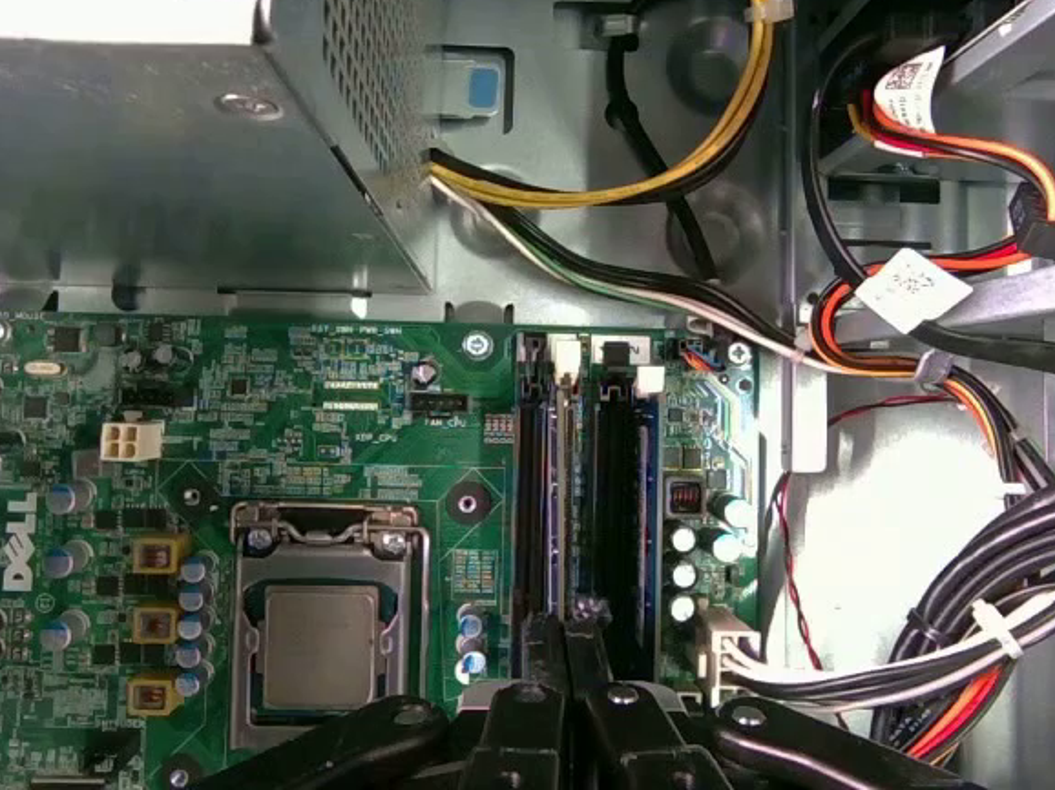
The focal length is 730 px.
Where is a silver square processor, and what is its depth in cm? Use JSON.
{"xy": [320, 648], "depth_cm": 18.9}
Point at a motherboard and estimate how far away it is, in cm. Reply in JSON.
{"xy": [221, 533], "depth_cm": 19.5}
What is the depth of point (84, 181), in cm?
10.1
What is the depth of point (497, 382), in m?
0.20
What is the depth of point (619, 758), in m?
0.08
